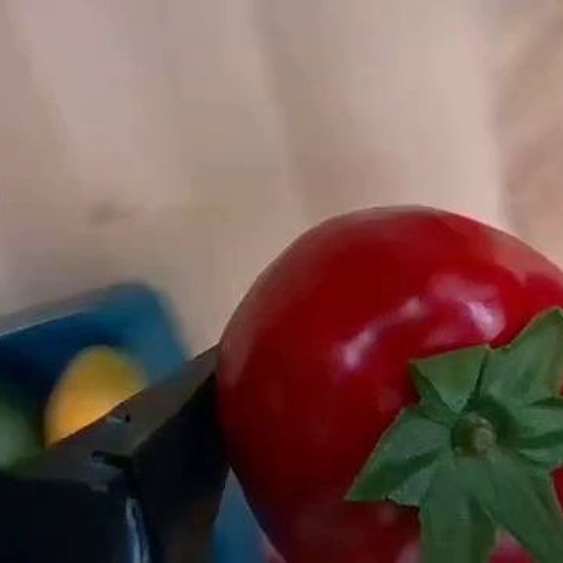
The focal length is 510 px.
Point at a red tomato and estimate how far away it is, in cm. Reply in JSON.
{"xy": [404, 283], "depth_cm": 6.9}
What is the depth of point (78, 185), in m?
0.23
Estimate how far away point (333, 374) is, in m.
0.07
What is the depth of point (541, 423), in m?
0.07
